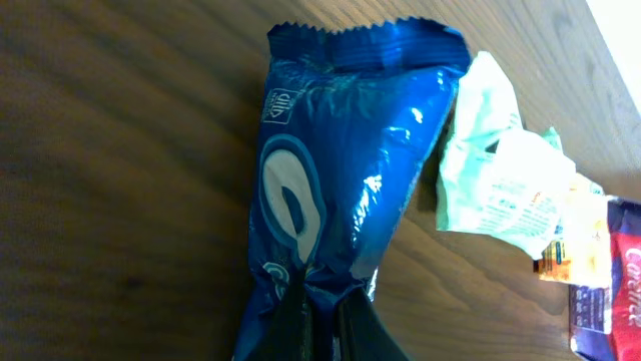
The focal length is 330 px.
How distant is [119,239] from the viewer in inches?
3.22

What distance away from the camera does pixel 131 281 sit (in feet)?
0.27

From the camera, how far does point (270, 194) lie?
0.277 ft

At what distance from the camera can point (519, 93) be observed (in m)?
0.23

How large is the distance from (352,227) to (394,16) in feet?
0.41

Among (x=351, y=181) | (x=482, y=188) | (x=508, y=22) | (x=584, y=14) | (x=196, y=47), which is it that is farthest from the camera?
(x=584, y=14)

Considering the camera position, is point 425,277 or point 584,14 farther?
point 584,14

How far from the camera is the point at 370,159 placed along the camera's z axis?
6.9 centimetres

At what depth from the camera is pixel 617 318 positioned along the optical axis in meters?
0.23

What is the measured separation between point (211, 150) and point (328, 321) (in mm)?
59

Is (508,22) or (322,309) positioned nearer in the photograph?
(322,309)

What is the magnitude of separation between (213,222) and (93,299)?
3.4cm

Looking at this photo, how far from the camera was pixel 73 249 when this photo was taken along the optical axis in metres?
0.08

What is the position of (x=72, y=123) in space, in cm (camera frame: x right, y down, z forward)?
(-5.9, -1.3, 7.8)

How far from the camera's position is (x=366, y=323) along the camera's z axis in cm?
6.4

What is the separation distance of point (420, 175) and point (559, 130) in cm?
20.1

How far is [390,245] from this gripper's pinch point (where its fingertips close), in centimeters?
5.6

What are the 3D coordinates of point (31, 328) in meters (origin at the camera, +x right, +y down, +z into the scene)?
(-0.063, 0.033, 0.071)

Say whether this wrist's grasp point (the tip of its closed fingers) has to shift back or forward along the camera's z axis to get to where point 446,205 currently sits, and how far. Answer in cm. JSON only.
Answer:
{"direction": "forward", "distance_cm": 4.3}

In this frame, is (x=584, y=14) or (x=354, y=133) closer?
(x=354, y=133)

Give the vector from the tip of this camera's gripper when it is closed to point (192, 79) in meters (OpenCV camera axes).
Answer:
(-0.037, -0.064, 0.001)

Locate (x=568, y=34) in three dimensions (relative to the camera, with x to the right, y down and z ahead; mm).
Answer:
(241, -139, 309)

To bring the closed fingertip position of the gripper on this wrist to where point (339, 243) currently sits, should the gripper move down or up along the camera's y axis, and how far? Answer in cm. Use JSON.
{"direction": "up", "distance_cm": 2.1}

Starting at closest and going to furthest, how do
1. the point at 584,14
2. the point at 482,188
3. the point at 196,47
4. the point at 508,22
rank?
1. the point at 196,47
2. the point at 482,188
3. the point at 508,22
4. the point at 584,14

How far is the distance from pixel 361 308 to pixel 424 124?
0.04m

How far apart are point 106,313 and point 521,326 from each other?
9.15 inches

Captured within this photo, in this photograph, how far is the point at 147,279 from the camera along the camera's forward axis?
8.5cm
